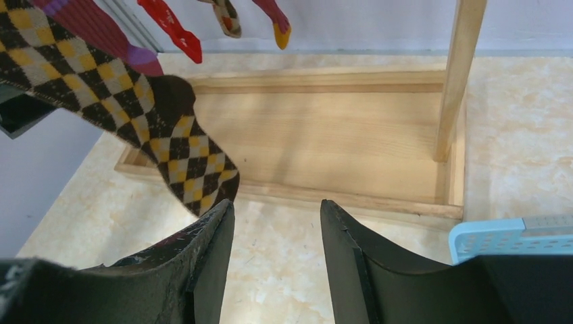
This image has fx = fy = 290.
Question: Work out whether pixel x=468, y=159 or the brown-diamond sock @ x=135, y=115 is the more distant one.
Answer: That's pixel x=468, y=159.

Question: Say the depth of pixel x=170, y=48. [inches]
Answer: Approximately 32 in.

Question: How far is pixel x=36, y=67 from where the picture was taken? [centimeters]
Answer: The camera is 21 cm from pixel x=36, y=67.

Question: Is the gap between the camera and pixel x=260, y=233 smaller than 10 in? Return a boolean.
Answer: False

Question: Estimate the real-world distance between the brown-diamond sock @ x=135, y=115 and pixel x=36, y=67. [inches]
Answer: That's roughly 3 in.

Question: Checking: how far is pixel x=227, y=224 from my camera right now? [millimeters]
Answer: About 127 mm from the camera.

